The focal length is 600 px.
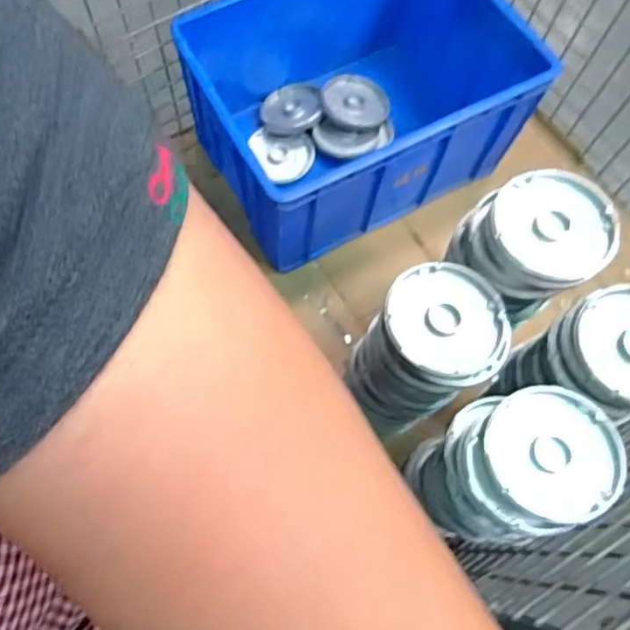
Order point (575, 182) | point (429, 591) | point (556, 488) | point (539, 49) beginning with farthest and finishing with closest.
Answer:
point (539, 49) → point (575, 182) → point (556, 488) → point (429, 591)

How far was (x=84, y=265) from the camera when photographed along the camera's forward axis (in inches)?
4.27

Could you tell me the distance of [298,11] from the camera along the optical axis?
1.20m

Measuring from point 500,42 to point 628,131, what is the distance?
297 mm

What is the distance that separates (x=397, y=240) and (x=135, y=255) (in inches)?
44.61

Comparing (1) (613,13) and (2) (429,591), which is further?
(1) (613,13)

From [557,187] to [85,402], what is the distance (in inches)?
29.45

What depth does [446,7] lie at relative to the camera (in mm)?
1117

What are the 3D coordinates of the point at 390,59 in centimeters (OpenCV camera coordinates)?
(14.9, -51.8, 122.2)

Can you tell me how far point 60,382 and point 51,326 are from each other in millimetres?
11

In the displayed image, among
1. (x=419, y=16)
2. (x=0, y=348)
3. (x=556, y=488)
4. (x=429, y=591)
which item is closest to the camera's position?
(x=0, y=348)

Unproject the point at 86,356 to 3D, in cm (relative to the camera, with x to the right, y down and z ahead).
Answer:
(-4.4, 0.8, 11.0)

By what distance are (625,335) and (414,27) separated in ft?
2.45

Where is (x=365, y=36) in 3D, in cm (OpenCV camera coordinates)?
(10.0, -56.4, 121.0)

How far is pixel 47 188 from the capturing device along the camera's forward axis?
10.4 cm

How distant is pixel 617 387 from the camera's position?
69.7cm

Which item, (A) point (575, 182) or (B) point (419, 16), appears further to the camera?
(B) point (419, 16)

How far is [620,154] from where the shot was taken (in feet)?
3.95

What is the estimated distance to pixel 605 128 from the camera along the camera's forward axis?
1.20 meters

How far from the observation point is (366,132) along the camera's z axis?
122.3cm

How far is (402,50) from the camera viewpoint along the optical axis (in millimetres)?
1201

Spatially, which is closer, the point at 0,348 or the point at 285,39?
the point at 0,348

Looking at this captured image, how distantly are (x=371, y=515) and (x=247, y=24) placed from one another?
1261 mm
